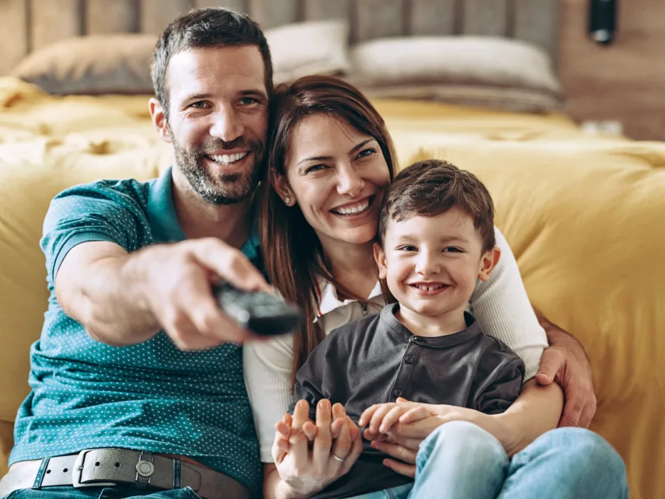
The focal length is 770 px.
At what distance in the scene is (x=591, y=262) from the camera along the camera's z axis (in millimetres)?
1339

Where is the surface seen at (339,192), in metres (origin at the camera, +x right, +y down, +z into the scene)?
(0.01, -0.09, 1.22)

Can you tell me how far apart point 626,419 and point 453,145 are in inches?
25.8

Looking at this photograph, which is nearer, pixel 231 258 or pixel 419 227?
pixel 231 258

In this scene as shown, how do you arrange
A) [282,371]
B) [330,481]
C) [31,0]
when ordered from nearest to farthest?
[330,481] → [282,371] → [31,0]

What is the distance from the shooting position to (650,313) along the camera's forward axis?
1292mm

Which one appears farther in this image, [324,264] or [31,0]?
[31,0]

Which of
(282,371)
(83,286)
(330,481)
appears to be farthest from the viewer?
(282,371)

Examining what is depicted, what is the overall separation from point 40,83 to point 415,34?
162 centimetres

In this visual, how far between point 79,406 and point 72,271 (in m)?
0.37

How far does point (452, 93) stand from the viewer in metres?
3.01

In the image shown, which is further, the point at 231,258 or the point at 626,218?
the point at 626,218

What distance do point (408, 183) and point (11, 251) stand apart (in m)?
0.76

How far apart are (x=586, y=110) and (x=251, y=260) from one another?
107 inches

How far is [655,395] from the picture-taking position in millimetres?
1264

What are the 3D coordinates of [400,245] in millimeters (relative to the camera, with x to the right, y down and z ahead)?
(102, -6, 1148)

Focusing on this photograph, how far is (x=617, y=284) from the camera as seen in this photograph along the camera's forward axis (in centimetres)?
132

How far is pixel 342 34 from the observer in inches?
124

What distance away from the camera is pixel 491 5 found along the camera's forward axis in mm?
3429

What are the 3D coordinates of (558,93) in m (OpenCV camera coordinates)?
(0.92, -0.64, 3.13)

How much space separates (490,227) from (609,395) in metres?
0.36

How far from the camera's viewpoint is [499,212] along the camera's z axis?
4.74 feet

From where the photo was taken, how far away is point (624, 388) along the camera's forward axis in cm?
127
